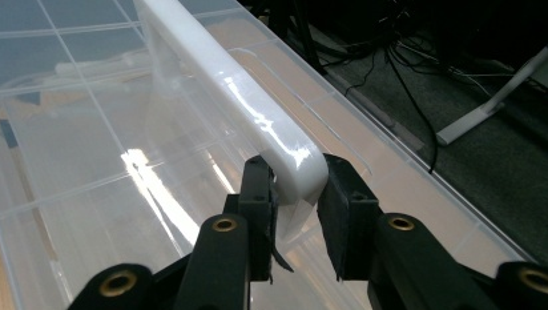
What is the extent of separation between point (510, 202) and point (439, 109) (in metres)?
0.500

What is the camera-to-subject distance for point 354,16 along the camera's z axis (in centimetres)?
145.9

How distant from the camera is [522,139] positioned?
4.410ft

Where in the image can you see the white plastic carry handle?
[236, 97]

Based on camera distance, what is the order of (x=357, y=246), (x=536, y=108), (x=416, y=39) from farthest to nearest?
1. (x=416, y=39)
2. (x=536, y=108)
3. (x=357, y=246)

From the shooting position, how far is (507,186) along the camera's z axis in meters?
1.186

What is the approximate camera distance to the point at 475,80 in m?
1.537

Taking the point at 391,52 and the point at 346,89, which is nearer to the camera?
the point at 346,89

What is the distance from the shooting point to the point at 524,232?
1078 mm

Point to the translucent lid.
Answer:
[89,162]

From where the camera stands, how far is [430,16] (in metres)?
1.680

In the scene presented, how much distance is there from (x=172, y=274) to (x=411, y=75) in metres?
1.703

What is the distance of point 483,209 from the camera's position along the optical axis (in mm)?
1113

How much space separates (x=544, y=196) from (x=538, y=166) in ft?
0.491

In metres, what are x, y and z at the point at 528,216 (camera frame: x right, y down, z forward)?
(0.982, 0.236, 1.116)

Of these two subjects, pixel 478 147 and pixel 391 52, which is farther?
pixel 391 52

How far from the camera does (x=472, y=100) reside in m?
1.463

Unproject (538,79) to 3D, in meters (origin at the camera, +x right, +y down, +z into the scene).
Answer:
(1.086, -0.312, 1.197)

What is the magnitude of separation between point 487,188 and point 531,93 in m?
0.766
